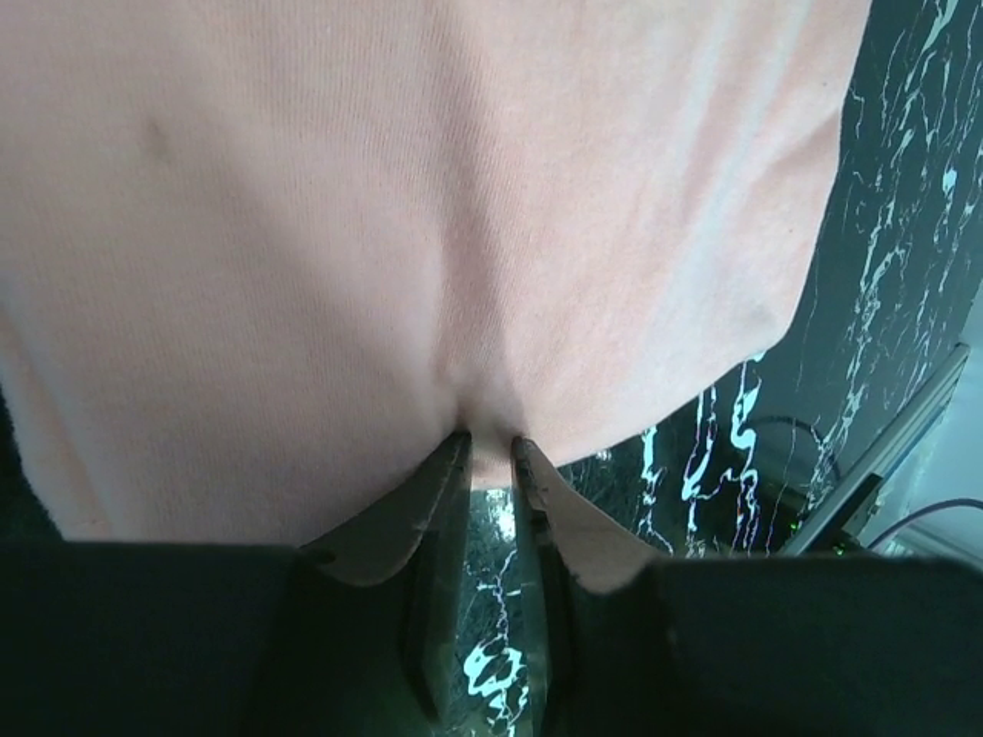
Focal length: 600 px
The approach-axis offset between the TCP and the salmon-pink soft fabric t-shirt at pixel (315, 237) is 11 mm.
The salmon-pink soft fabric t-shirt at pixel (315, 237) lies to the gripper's left.
